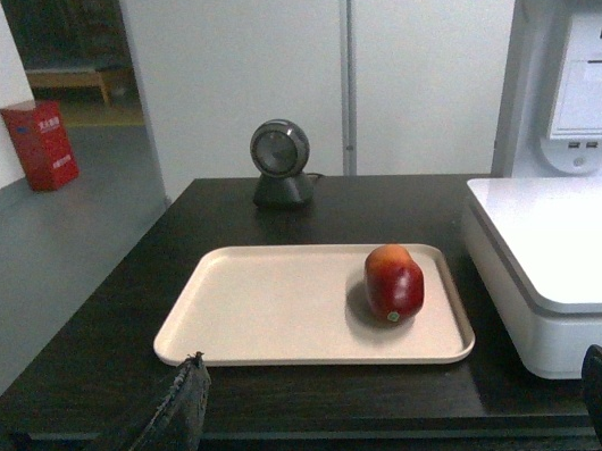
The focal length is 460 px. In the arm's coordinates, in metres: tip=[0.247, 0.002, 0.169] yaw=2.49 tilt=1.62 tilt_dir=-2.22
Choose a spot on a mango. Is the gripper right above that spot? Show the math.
Mango: at (395, 282)
Spot straight below the gripper: below the picture
Error right in the picture ≈ 0.034 m
Error up in the picture ≈ 0.306 m
Picture right, in the arm's axes = (cos(yaw), sin(yaw)) = (cos(2.49), sin(2.49)) = (-0.795, 0.606)
Picture up, in the arm's axes = (-sin(yaw), cos(yaw)) = (-0.606, -0.795)
Move = error right · picture right + error up · picture up = 0.034 · (-0.795, 0.606) + 0.306 · (-0.606, -0.795) = (-0.212, -0.223) m
Target = tip + move = (0.247, 0.002) + (-0.212, -0.223) = (0.035, -0.221) m
Distance to move = √((-0.212)² + (-0.223)²) = 0.308 m
Lined up (within 0.02 m)? 0.308 ≥ 0.02, so no
